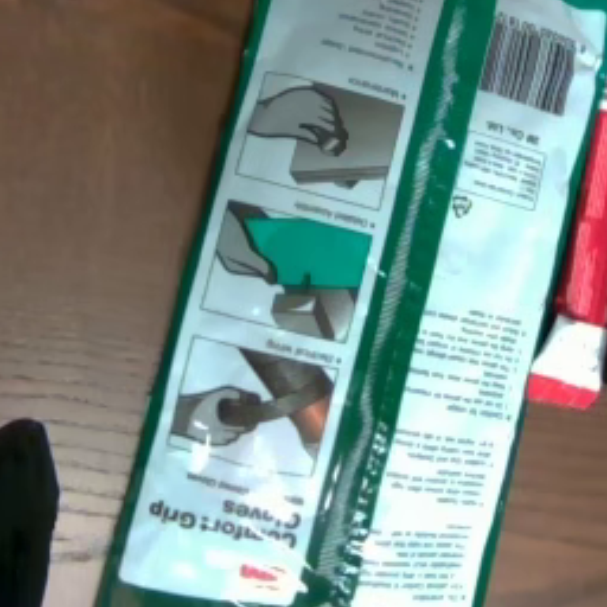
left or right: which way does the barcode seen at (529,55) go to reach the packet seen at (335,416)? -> left
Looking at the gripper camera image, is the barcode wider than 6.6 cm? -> Nope.
